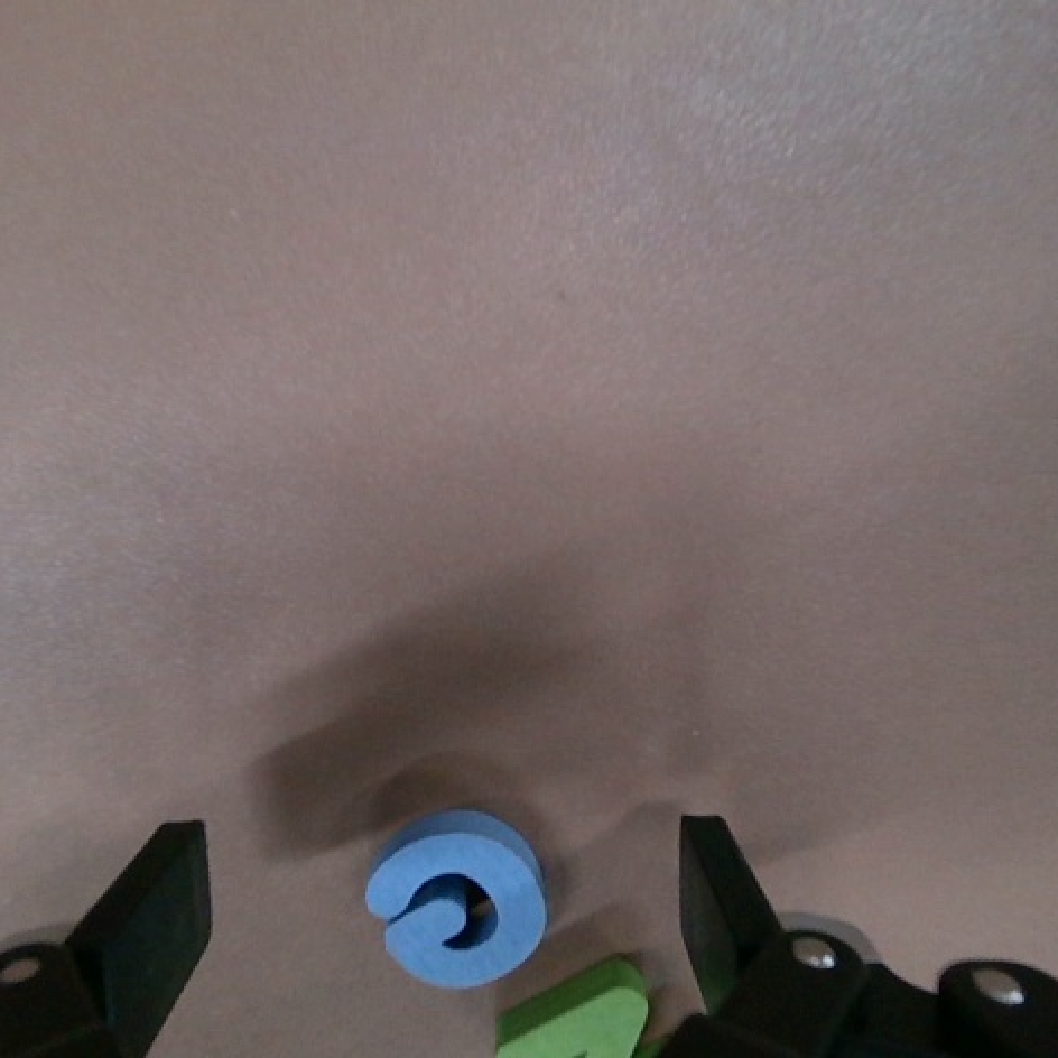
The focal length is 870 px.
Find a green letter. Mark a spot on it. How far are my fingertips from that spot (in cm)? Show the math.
Where the fingertips would meet: at (443, 839), depth ≈ 16.4 cm
Green letter: at (583, 1021), depth ≈ 15.9 cm
Forward = object depth - fingertip depth = 15.9 - 16.4 = -0.5 cm
Right of the fingertips ≈ 2.6 cm
Down from the fingertips ≈ 3.2 cm
Distance = √(forward² + right² + down²) = √((-0.5)² + 2.6² + 3.2²) = 4.2 cm
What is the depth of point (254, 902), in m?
0.166
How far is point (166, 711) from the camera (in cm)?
15.9
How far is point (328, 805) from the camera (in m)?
0.161
